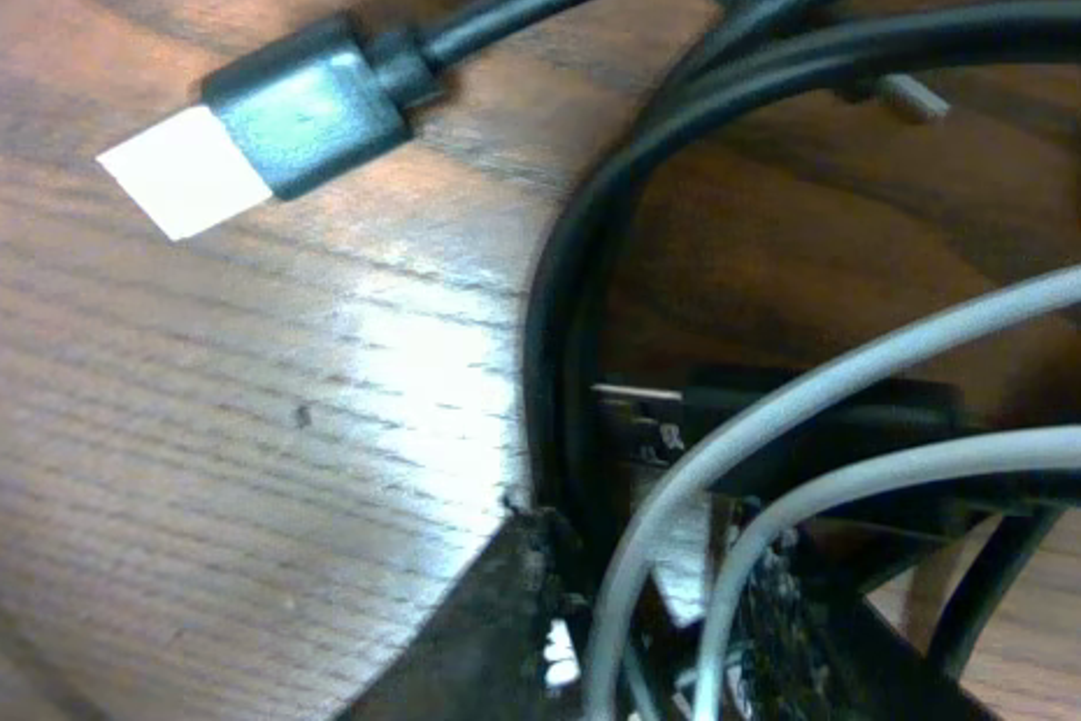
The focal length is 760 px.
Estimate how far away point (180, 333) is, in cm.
9.8
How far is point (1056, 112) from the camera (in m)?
0.084
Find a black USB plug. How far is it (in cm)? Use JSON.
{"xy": [296, 117], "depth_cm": 8.6}
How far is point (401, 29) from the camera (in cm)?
8.6
